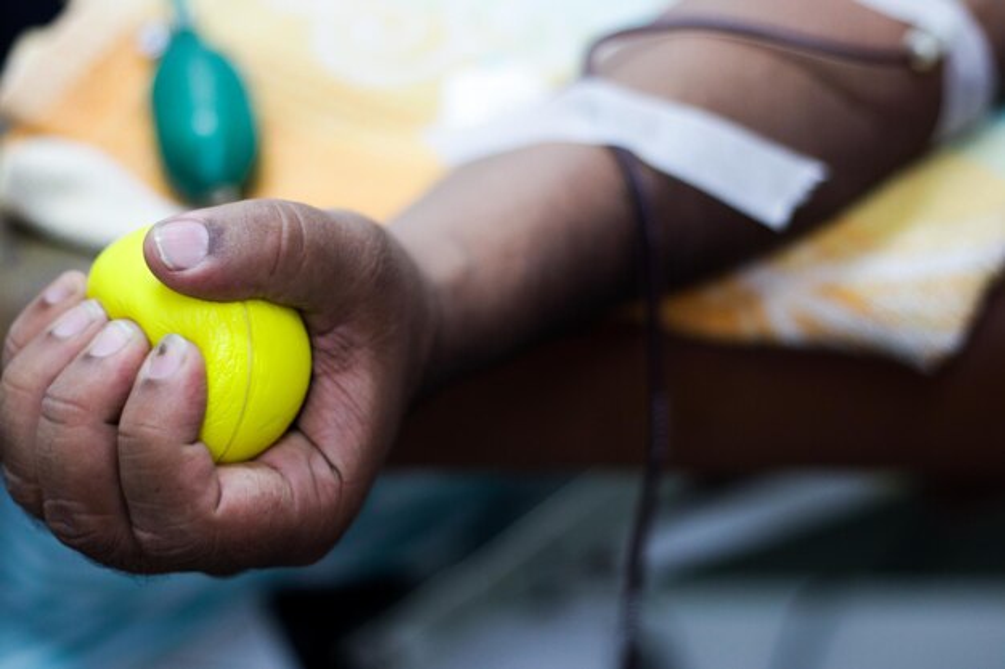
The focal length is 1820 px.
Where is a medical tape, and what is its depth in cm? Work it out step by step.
Position in the image: (655, 143)
Opposite edges: (434, 130), (825, 175)
Span in pixels = sqrt((825 - 434)**2 + (175 - 130)**2) = 394 px
Physical span ~ 14.8 cm
Distance = focal length * physical span / span in pixels = 1820 * 14.8 / 394 = 68.4 cm
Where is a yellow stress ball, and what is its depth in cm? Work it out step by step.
Position in the image: (225, 344)
Opposite edges: (105, 249), (292, 417)
Span in pixels = sqrt((292 - 105)**2 + (417 - 249)**2) = 251 px
Physical span ~ 7.1 cm
Distance = focal length * physical span / span in pixels = 1820 * 7.1 / 251 = 51.5 cm
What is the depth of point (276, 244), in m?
0.500
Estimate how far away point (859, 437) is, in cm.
69.2
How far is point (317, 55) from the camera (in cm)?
78.7
